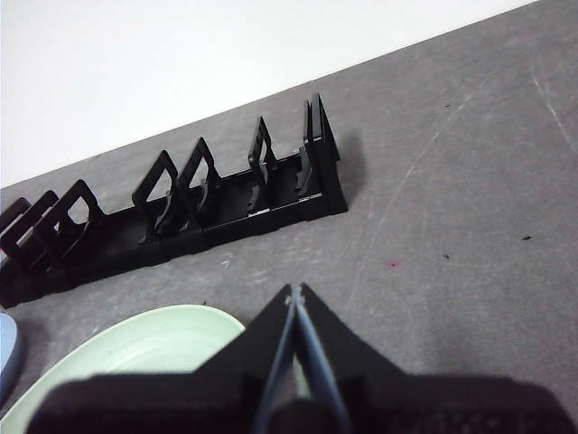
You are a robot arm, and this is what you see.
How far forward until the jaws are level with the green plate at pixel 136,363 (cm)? 13.3 cm
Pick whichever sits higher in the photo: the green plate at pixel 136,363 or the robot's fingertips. the robot's fingertips
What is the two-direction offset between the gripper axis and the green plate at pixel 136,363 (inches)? 4.7 in to the left and 5.6 in down
